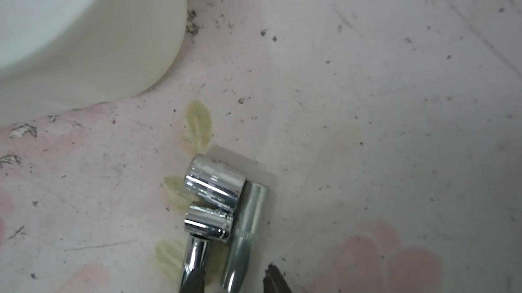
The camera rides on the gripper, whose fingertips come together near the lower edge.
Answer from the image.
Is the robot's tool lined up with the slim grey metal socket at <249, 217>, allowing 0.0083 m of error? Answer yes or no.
No.
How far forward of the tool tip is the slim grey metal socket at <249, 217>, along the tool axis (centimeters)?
Approximately 1.7 cm.
